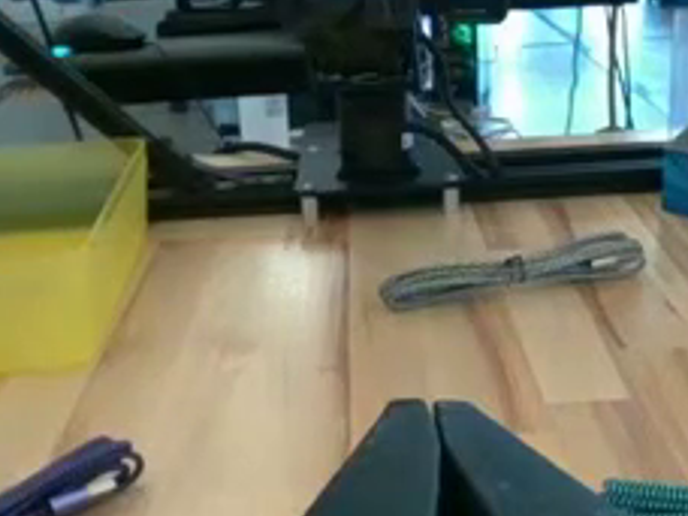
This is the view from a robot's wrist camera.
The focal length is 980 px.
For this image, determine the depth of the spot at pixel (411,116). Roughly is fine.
77 cm
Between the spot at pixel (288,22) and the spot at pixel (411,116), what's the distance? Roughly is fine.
27 cm
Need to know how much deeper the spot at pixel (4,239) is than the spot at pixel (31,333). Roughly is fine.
21 cm
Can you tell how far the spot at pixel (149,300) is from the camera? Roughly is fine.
62 cm
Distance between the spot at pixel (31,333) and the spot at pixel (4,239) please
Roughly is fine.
24 cm
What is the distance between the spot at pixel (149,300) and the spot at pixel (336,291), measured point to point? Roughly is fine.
12 cm
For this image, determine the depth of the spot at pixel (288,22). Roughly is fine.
51 cm
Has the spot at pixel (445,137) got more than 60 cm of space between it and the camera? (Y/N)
Y
